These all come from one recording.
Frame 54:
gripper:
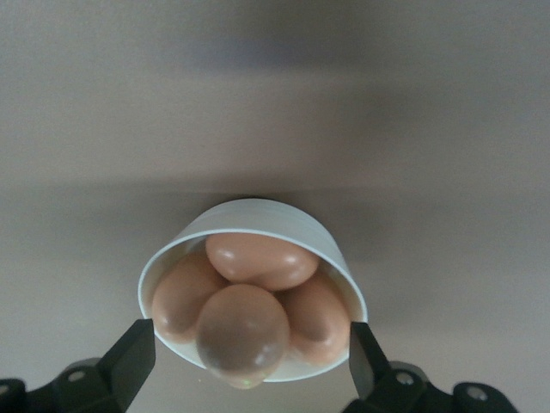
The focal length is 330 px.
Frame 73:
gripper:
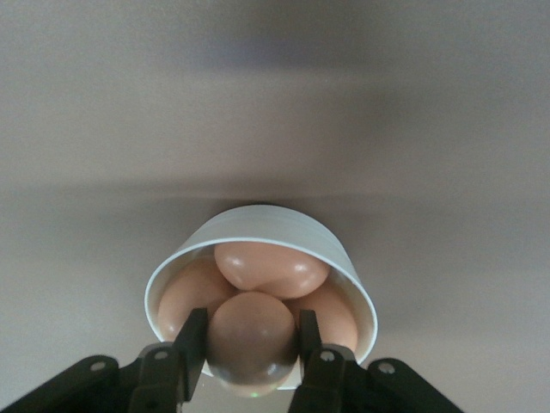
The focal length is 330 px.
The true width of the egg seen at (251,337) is 3.7 centimeters.
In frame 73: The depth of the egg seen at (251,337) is 13.5 centimeters.
